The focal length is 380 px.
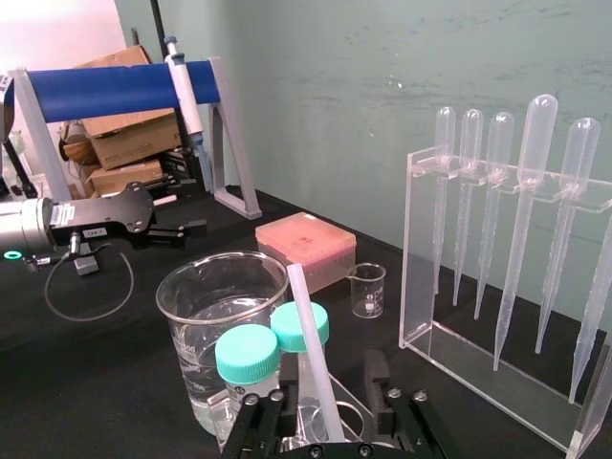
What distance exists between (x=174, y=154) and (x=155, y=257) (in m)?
1.28

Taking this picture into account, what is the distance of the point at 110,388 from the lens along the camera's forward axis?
1.094ft

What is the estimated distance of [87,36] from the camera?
210.8cm

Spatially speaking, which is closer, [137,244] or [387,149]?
[137,244]

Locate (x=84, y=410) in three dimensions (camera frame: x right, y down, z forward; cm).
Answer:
(-18.9, 14.7, 31.4)

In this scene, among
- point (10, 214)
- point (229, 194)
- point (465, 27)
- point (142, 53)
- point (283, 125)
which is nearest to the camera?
point (10, 214)

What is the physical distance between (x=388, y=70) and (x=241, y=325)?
698mm

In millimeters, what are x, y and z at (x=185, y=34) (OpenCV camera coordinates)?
(-493, -801, 1489)

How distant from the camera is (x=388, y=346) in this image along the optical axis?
1.188ft

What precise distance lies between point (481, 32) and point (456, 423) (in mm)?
592

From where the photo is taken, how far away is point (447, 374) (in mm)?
323

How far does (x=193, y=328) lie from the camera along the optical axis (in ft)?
0.75

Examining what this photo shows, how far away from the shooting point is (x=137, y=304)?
17.74 inches

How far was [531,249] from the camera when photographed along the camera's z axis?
636mm

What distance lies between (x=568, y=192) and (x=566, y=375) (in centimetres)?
19.1

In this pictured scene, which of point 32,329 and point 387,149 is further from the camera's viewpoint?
point 387,149

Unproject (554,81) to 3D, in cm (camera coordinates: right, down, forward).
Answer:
(35.5, -22.4, 54.2)

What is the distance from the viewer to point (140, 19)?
191.8 centimetres

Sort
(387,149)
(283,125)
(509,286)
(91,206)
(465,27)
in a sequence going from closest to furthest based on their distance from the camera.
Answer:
1. (509,286)
2. (91,206)
3. (465,27)
4. (387,149)
5. (283,125)

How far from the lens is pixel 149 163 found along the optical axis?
173.5cm

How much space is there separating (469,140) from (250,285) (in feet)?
0.63

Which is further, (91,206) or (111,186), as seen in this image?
(111,186)

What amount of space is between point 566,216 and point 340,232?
28.3 cm
